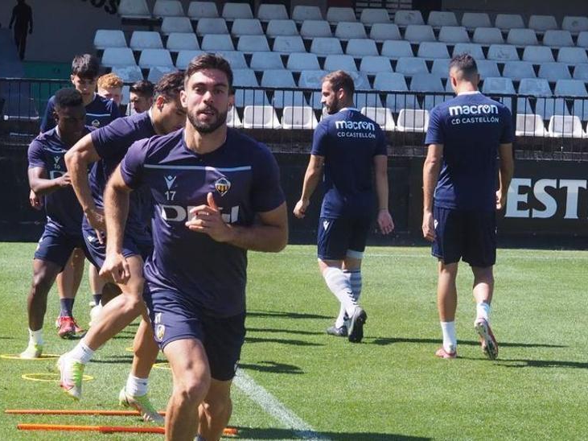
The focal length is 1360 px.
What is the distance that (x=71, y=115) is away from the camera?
30.4 ft

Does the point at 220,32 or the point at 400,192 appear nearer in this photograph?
the point at 400,192

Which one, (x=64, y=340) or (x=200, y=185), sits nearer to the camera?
(x=200, y=185)

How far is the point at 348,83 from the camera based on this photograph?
1080 centimetres

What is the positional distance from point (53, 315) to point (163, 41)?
526 inches

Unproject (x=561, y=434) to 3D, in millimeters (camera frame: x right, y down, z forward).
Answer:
(1421, 1134, 7292)

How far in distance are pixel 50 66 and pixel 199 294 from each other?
21.8m

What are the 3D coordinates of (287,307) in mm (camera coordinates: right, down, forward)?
(-59, 793, 12492)

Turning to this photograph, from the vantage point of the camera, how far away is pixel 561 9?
30334mm

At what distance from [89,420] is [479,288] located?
3517 mm

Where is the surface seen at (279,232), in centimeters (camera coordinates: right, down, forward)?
(-6, 5, 585)

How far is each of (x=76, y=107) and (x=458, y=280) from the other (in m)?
6.58

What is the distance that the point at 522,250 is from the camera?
61.1 ft

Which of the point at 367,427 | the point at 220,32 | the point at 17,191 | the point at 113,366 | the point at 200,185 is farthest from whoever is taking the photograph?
the point at 220,32

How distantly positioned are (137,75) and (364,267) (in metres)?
7.58

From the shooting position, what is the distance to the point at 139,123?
738 cm

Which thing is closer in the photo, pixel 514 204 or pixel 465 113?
pixel 465 113

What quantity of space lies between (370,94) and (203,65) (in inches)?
607

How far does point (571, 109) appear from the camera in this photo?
2148 centimetres

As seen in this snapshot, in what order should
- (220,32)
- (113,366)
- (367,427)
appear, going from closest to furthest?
(367,427) → (113,366) → (220,32)

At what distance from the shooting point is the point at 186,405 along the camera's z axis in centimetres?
550

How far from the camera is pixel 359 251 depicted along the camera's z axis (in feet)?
36.3

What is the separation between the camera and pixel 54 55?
27409mm
